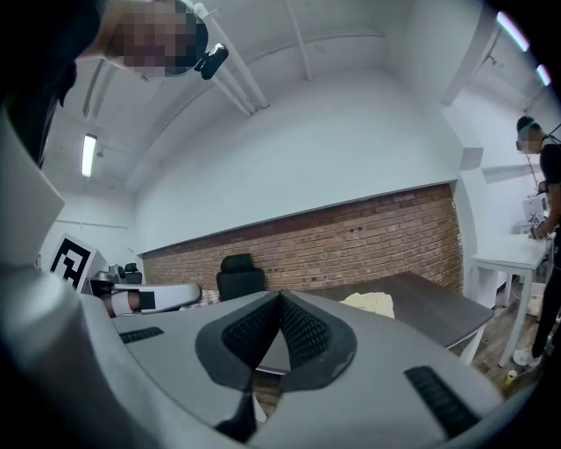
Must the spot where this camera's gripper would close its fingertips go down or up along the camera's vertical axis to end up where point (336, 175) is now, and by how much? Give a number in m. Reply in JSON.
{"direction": "up", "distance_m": 0.438}

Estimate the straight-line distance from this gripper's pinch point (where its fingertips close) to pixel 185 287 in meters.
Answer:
0.112

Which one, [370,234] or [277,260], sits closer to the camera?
[370,234]

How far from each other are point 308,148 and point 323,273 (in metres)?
1.052

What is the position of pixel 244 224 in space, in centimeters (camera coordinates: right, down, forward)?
(-33.3, -1.1, 115.9)

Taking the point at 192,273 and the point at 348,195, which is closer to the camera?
the point at 348,195

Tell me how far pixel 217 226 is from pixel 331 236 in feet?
3.532

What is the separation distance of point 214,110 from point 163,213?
170.1cm

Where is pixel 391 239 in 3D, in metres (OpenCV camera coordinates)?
(0.870, 0.108, 0.872)

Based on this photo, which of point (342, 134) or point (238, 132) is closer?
point (342, 134)

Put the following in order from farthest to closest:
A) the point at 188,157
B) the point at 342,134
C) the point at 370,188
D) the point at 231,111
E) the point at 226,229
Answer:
the point at 188,157
the point at 231,111
the point at 226,229
the point at 342,134
the point at 370,188

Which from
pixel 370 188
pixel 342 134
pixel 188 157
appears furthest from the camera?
pixel 188 157

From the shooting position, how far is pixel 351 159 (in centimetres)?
90.0

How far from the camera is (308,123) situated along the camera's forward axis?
1.037m

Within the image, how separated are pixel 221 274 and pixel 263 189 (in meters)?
0.908

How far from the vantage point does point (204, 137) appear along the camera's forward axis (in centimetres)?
149.3

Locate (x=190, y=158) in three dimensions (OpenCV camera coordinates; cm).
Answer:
(-128.9, -96.6, 154.8)

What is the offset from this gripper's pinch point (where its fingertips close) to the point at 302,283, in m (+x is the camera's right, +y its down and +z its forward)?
(0.191, 0.441, 0.974)

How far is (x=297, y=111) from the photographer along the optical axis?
1077 mm

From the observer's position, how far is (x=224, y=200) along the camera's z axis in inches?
49.39

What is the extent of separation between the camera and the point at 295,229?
1.140 metres

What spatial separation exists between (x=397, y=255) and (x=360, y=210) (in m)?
0.474

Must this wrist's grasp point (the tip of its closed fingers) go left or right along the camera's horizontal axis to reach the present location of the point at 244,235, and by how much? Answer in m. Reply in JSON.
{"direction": "left", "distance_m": 0.359}

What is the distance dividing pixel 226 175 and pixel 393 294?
5.542 ft

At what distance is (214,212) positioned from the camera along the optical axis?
129.3 centimetres

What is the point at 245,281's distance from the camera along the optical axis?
112.4 centimetres

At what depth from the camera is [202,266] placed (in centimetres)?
149.7
